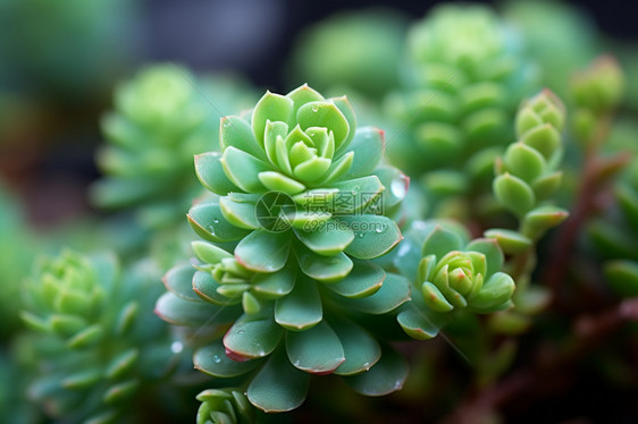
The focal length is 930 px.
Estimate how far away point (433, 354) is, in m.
0.218
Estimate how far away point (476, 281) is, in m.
0.173
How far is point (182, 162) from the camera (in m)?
0.243
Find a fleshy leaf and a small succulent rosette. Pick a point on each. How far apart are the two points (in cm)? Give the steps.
Fleshy leaf: at (191, 311), depth: about 18.4 cm
Small succulent rosette: at (292, 253), depth: about 18.0 cm
Gap in the image plane: about 2.3 cm
Depth gap = 18.4 - 18.0 = 0.4 cm
Total distance = sqrt(gap in the image plane^2 + depth gap^2) = sqrt(2.3^2 + 0.4^2) = 2.3 cm
